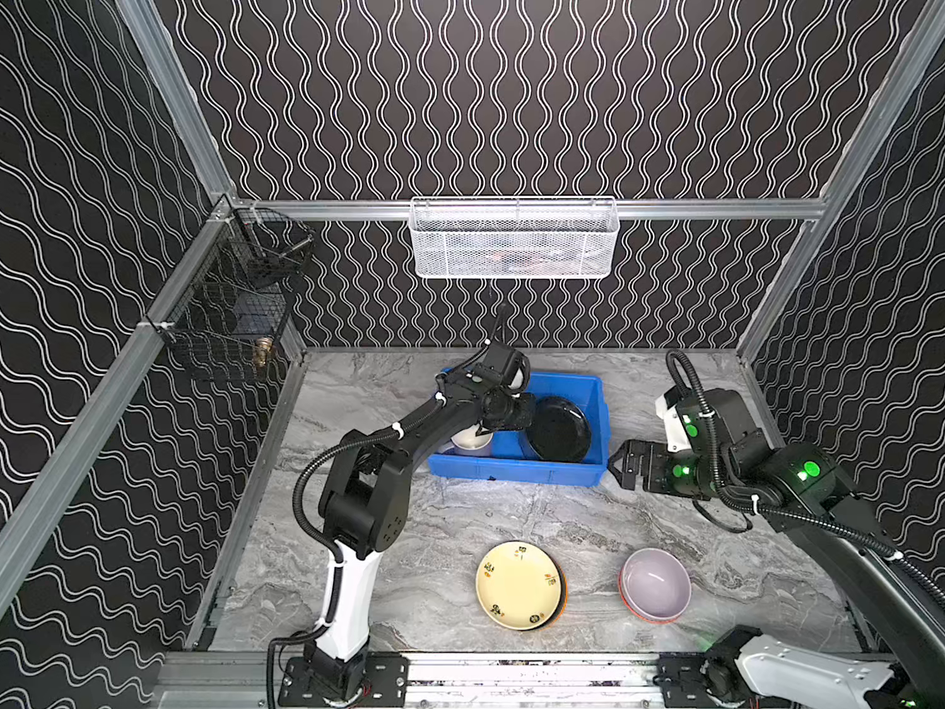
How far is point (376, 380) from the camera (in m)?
1.167
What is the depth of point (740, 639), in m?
0.669
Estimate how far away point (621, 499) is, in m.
0.964
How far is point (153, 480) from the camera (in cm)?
74.9
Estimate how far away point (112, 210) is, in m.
0.665
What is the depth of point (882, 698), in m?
0.459
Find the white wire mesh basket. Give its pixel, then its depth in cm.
(571, 244), 96.3 cm
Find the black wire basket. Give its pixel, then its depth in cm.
(228, 321), 95.2 cm
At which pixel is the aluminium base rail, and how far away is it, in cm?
(397, 684), 75.1 cm
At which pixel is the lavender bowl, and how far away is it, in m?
(655, 584), 0.831 m
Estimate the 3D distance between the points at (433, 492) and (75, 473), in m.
0.566
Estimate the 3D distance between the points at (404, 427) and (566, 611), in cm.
48.4
